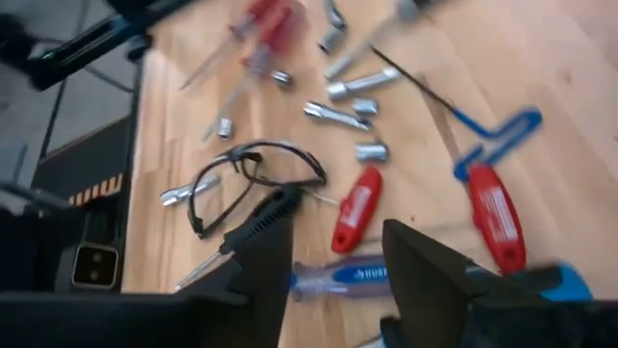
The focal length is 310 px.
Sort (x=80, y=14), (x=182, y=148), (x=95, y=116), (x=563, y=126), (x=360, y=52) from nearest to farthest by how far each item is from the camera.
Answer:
(x=563, y=126) < (x=360, y=52) < (x=182, y=148) < (x=95, y=116) < (x=80, y=14)

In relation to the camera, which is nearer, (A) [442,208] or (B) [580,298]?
(B) [580,298]

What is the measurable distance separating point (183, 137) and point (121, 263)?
162mm

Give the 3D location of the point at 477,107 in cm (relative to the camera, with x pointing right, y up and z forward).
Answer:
(14.0, 5.7, 26.0)

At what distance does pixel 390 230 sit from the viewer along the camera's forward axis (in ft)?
0.321

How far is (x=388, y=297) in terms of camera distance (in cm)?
23.2

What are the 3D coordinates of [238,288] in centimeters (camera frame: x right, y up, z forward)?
(-1.4, -2.2, 6.0)

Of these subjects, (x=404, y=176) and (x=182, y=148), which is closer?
(x=404, y=176)

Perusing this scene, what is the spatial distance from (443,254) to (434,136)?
0.209 meters

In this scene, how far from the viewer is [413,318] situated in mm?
83

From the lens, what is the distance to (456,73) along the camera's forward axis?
280mm

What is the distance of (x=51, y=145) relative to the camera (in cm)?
207.1

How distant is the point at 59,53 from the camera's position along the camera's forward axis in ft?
1.944

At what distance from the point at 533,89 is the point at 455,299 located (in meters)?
0.256

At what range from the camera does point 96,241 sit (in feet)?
1.157

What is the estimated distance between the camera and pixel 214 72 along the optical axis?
42.0cm

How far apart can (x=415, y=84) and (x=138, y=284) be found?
1.145 ft
